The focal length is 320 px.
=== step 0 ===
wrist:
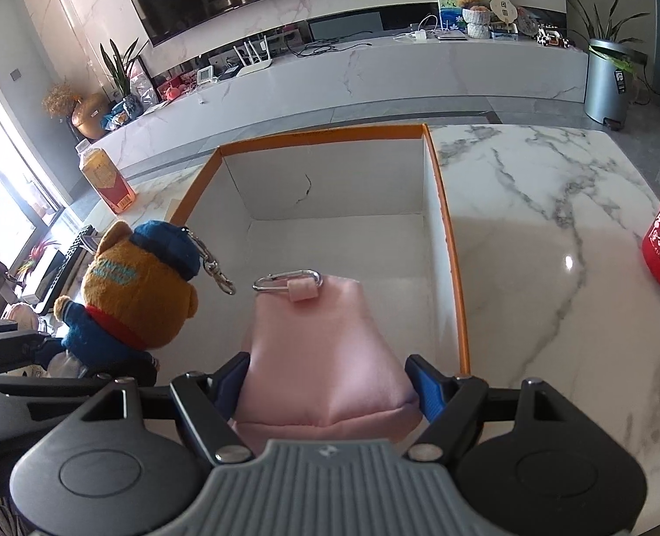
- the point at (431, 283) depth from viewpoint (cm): 29.7
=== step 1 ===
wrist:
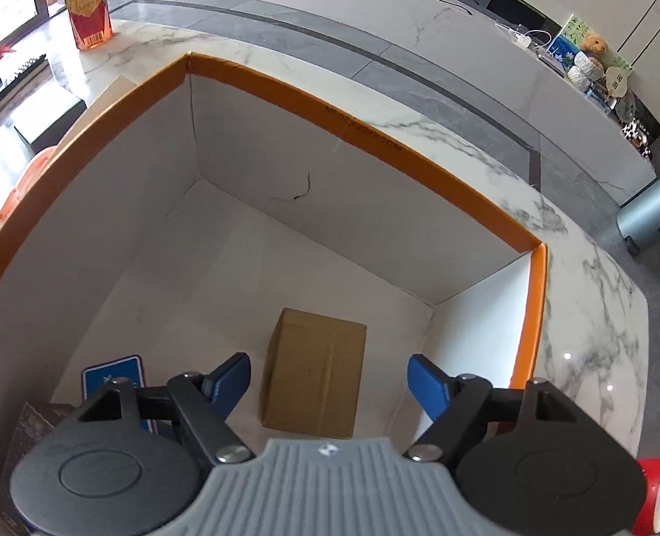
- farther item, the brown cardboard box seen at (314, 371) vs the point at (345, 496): brown cardboard box seen at (314, 371)
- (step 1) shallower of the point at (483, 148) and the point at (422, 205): point at (422, 205)
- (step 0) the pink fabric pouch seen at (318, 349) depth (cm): 12.7
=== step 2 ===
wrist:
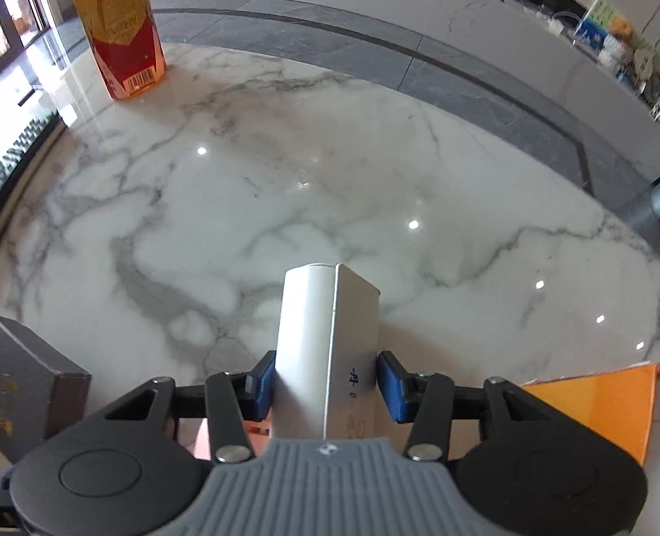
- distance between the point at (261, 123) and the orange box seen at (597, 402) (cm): 28.6
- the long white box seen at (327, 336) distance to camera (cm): 11.0
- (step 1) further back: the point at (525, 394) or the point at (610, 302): point at (610, 302)
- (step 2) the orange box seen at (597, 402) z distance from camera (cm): 10.0
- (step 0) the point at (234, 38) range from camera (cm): 150.1
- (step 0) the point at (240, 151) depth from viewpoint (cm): 31.3
